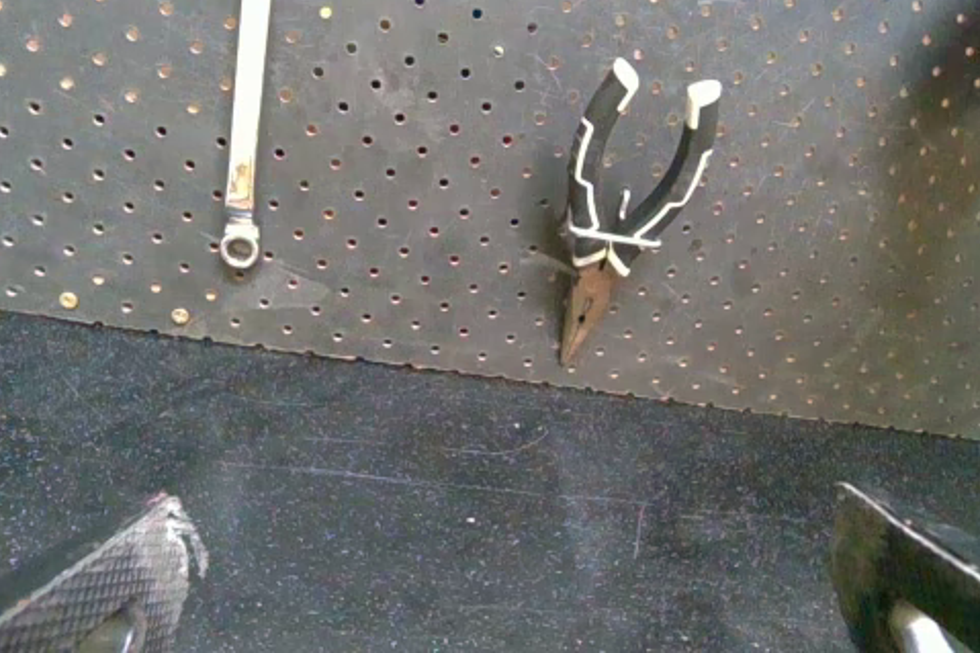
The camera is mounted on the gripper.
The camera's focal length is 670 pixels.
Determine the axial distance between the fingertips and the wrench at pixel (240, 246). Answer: 22.5 cm
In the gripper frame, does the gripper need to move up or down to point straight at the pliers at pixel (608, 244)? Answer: down
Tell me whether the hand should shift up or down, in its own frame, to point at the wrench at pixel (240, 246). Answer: down
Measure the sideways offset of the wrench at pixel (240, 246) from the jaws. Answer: left: 14.0 cm
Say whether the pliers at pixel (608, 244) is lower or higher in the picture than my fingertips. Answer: higher
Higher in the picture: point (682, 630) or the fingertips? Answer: the fingertips
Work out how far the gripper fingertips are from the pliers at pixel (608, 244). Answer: 24.6 cm
